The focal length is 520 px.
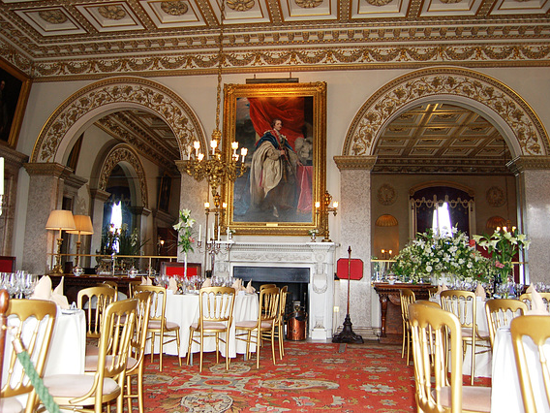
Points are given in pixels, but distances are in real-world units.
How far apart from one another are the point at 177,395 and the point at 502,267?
12.0 feet

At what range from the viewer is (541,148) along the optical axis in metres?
8.73

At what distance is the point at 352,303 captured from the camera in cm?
873

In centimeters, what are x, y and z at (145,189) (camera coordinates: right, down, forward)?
(-374, -49, 1502)

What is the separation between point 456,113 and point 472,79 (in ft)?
11.8

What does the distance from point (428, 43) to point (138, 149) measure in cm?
865

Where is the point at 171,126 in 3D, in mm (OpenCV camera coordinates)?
(-1886, -1460, 9492)

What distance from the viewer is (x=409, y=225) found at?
16.5 meters

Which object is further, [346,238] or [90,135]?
[90,135]

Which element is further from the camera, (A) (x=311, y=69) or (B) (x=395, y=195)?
(B) (x=395, y=195)

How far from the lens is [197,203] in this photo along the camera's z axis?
9.22m

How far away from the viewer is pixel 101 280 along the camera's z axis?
8.79 metres

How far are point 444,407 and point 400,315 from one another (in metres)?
6.39

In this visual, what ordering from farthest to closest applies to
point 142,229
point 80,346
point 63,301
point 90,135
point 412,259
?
point 142,229
point 90,135
point 412,259
point 63,301
point 80,346

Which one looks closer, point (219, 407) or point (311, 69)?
point (219, 407)

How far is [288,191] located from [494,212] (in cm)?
987

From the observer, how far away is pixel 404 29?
8.98 m

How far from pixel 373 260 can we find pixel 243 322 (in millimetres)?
3609

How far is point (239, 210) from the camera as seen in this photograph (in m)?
9.14

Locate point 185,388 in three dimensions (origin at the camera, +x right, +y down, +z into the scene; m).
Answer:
(-0.79, 1.60, 4.56)

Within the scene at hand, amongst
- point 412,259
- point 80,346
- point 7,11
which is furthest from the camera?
point 7,11

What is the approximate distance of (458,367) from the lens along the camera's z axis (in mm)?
2176

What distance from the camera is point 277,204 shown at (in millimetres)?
9056
